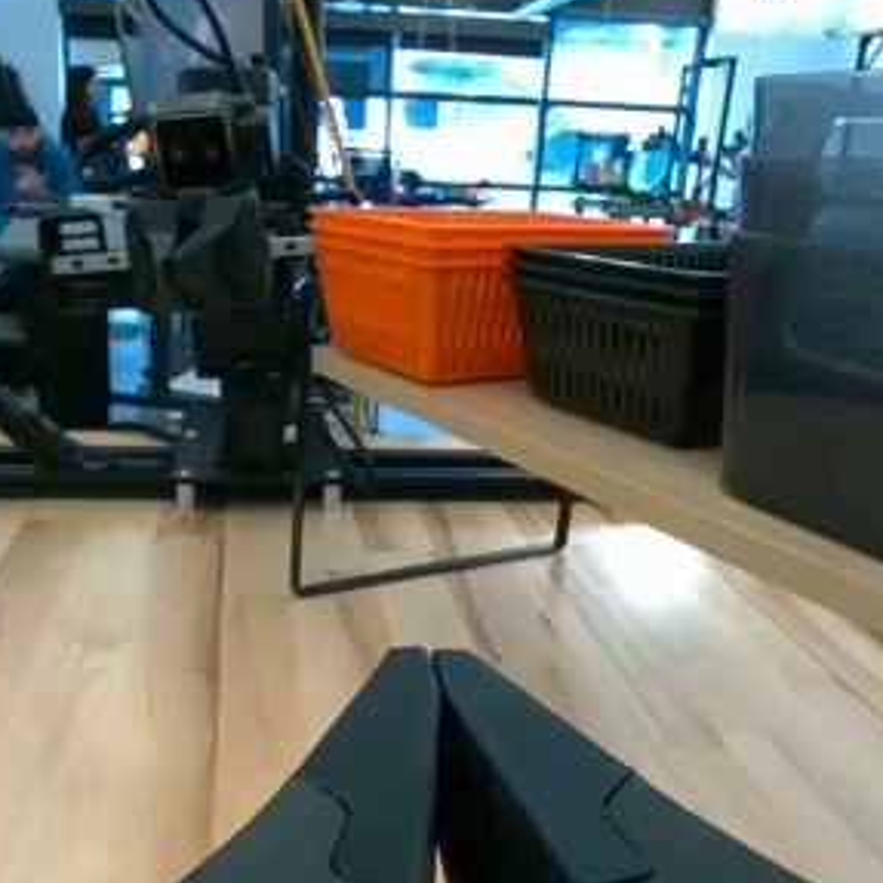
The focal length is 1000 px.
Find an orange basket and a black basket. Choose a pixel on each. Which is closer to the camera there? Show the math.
Orange basket: pixel (410, 259), depth ≈ 43.8 cm
Black basket: pixel (616, 303), depth ≈ 37.0 cm
Comparison: 37.0 < 43.8
Answer: black basket
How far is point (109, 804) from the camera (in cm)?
39.6
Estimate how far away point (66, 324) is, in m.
1.018
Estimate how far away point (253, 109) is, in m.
0.570
